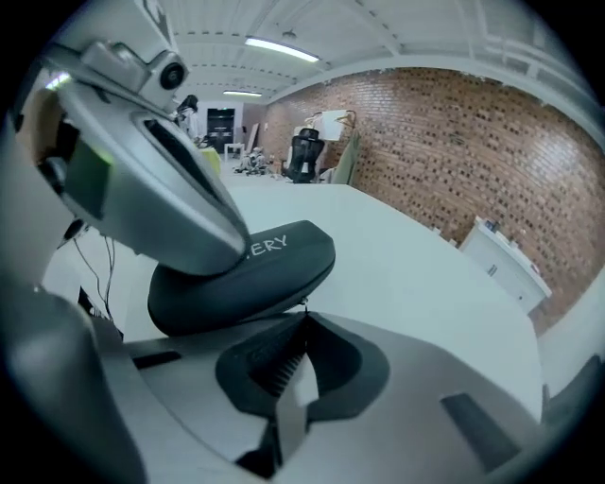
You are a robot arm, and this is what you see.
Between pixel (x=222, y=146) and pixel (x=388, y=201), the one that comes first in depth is pixel (x=388, y=201).
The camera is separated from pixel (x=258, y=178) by 3.39 metres.
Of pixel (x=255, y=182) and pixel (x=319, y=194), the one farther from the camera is pixel (x=255, y=182).
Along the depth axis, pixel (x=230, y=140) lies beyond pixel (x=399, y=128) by 5.23 metres.
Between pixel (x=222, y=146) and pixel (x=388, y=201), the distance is 9.07 metres.
